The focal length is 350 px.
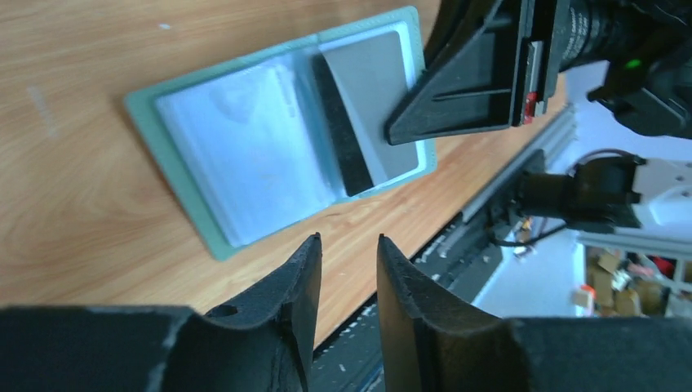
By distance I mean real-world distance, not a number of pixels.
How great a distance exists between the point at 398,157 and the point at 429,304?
0.153 meters

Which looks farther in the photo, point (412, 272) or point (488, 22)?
point (488, 22)

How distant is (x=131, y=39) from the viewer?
17.2cm

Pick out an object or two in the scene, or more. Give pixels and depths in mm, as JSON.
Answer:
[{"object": "single card", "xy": [371, 106], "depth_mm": 203}]

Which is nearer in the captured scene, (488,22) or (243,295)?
(243,295)

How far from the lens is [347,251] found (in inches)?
11.37

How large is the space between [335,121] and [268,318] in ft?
0.500

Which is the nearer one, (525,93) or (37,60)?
(37,60)

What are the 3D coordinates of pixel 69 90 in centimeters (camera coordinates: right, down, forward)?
(-12.8, -4.9, 15.8)

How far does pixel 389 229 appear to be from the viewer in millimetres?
325

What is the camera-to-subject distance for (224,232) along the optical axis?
0.204 metres

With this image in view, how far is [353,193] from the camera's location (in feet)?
0.722

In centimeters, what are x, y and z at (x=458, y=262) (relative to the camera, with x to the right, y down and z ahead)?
(12.5, 7.5, 41.7)

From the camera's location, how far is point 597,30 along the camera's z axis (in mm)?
220

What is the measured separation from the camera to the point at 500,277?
1.643 ft

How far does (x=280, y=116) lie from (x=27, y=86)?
10.8cm

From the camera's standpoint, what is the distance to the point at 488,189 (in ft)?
1.502

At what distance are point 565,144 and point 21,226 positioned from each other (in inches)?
29.80
